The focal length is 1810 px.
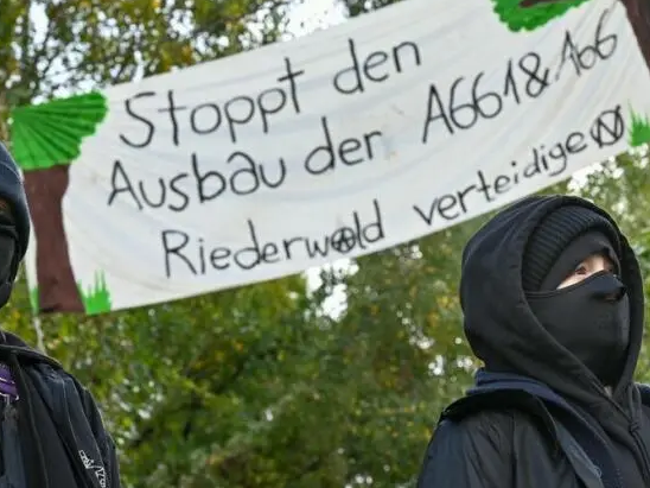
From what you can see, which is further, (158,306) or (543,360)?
(158,306)

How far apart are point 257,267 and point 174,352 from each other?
8.40 meters

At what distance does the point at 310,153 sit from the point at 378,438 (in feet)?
34.1

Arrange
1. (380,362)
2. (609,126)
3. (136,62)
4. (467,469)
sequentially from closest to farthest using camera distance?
1. (467,469)
2. (609,126)
3. (136,62)
4. (380,362)

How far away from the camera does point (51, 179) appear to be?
7414 mm

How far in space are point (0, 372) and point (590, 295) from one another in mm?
1199

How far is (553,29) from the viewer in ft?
23.4

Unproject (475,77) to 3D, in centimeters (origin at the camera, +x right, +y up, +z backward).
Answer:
(59, 65, -710)

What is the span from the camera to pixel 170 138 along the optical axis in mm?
7201

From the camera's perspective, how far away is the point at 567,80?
275 inches

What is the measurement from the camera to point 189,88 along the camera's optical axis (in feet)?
23.7

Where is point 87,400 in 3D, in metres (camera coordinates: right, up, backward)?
(-0.51, -0.33, -3.85)

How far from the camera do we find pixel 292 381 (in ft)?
56.0

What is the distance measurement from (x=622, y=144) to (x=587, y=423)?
137 inches

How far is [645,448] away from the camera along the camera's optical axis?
364 centimetres

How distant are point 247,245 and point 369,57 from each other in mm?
932

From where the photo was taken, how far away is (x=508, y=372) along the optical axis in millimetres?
3691

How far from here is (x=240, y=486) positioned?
17276 millimetres

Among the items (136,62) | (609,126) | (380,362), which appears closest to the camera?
(609,126)

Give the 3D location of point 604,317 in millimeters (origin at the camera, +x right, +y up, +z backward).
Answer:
(566, -149, -3664)

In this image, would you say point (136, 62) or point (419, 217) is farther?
point (136, 62)

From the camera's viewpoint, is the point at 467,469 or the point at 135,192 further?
the point at 135,192

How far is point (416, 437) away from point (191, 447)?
2421 millimetres
